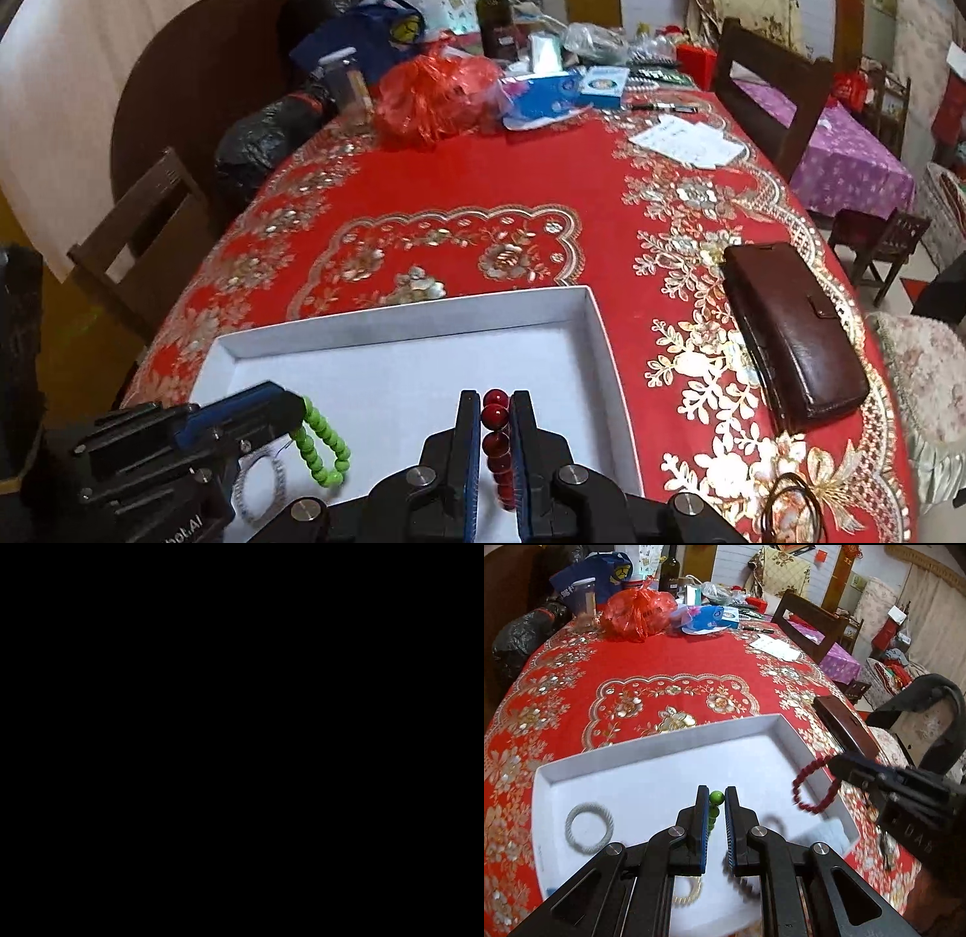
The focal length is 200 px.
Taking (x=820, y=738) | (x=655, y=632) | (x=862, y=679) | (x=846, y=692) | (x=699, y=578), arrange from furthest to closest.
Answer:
1. (x=862, y=679)
2. (x=699, y=578)
3. (x=846, y=692)
4. (x=655, y=632)
5. (x=820, y=738)

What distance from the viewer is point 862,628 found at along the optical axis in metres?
2.354

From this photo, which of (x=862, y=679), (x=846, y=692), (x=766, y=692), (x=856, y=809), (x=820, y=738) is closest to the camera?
(x=856, y=809)

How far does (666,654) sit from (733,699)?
199 millimetres

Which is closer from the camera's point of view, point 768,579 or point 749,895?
point 749,895

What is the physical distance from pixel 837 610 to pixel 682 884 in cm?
368.4

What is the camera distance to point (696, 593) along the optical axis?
65.2cm

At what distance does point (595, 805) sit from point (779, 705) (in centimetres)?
33.0

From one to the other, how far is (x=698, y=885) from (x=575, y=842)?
139 millimetres

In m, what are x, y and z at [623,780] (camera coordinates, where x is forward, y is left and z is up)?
(0.211, 0.118, -0.045)

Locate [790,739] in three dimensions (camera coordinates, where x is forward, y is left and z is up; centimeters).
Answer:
(28.2, -9.5, 0.2)

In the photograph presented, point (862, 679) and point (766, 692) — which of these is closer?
point (766, 692)

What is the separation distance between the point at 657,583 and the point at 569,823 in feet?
2.825

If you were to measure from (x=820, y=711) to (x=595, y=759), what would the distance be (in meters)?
0.390

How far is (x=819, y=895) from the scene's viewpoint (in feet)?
0.158

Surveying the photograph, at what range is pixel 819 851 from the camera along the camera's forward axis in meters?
0.065

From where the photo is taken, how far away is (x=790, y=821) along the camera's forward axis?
0.728 feet

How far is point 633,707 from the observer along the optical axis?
0.948 ft

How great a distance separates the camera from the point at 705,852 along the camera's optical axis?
73 millimetres

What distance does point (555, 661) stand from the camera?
33.7cm

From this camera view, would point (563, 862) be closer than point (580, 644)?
Yes

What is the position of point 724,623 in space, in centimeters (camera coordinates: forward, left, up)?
(57.7, -0.4, 38.1)

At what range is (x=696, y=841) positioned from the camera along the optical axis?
2.94 inches
